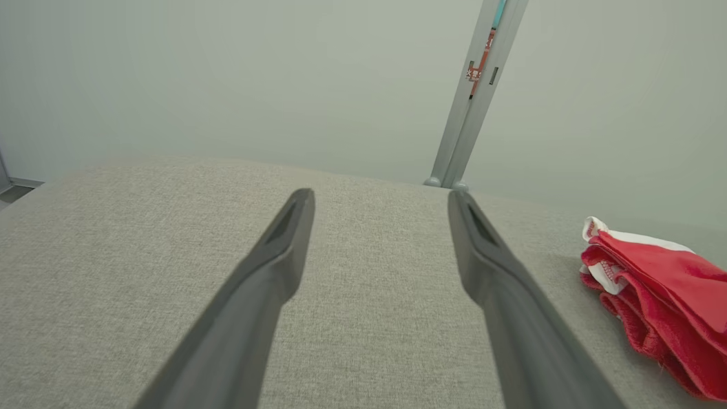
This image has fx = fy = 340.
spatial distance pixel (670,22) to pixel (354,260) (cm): 77.6
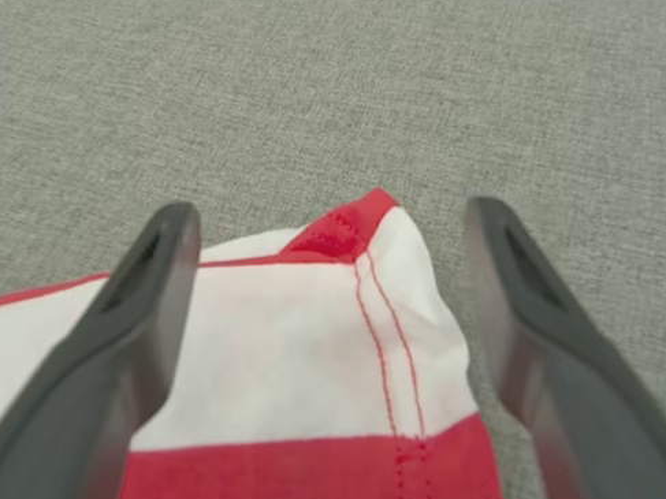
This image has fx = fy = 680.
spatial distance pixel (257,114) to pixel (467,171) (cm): 6.1
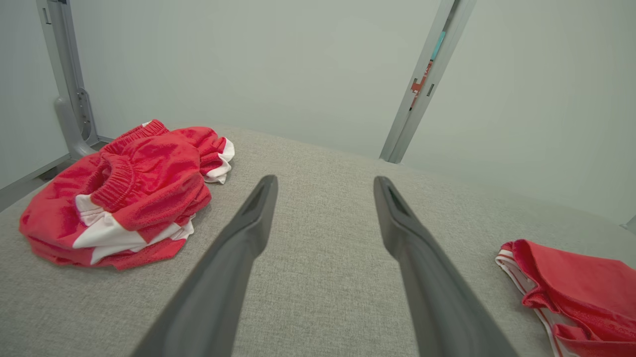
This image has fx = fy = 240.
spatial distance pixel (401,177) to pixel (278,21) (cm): 51.5
